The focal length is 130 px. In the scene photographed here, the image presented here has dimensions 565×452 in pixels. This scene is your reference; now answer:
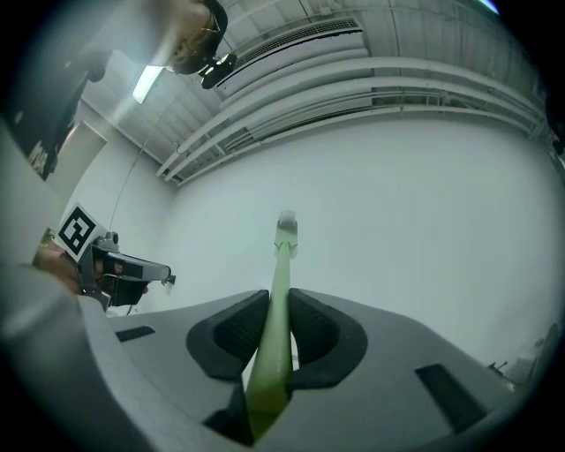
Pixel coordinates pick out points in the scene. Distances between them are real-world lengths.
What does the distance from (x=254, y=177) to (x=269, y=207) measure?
42.6 cm

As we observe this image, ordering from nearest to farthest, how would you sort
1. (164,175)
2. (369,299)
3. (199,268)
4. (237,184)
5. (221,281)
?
(369,299) < (221,281) < (199,268) < (237,184) < (164,175)

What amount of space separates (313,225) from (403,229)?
1.617 feet

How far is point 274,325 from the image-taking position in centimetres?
8.8

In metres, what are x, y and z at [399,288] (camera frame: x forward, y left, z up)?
(0.452, -0.537, -0.299)

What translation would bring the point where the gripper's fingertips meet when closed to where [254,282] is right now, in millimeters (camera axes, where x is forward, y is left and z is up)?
(665, 156, -319)

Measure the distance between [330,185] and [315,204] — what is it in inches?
6.56

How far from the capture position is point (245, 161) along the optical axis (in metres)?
1.415

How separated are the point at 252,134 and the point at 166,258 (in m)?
1.868

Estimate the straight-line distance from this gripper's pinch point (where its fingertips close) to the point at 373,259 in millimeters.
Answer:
654

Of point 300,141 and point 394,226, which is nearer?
point 394,226

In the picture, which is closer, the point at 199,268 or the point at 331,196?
the point at 331,196

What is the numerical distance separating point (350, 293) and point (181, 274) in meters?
1.481

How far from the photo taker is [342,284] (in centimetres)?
57.5

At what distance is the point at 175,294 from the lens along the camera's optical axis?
1.048 m

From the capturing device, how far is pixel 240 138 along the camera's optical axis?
1362 millimetres

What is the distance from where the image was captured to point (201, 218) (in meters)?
1.332

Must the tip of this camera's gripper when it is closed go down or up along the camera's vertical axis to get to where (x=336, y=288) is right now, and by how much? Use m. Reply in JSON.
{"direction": "down", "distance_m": 0.266}

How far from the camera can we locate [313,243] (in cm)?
72.8

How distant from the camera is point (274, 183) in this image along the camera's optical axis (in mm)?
1064

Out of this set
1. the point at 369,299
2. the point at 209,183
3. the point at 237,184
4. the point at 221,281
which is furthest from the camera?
the point at 209,183

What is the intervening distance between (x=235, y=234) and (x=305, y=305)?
1.003m

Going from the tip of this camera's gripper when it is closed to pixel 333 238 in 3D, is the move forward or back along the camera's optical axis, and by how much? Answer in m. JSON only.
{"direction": "forward", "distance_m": 0.584}

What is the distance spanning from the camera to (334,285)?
0.591 metres

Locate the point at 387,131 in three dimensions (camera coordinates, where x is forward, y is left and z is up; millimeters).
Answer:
(804, -889, 762)

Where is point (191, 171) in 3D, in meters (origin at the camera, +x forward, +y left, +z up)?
(2.058, 1.623, 0.915)

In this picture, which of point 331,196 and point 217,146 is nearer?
point 331,196
